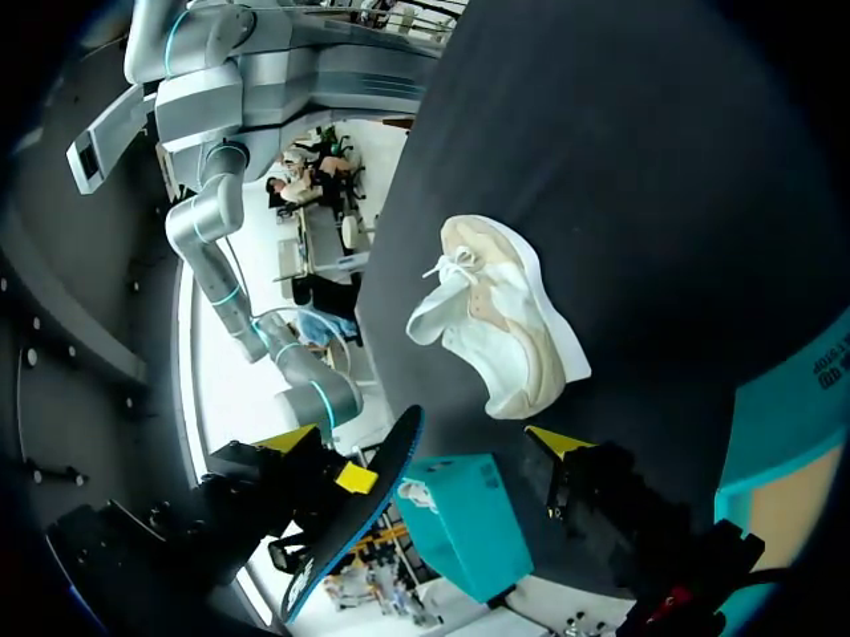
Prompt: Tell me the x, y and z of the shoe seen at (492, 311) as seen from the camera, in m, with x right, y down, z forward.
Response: 0.069, -0.014, 0.275

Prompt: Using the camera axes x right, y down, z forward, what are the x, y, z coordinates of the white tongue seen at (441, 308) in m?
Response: 0.019, -0.017, 0.280

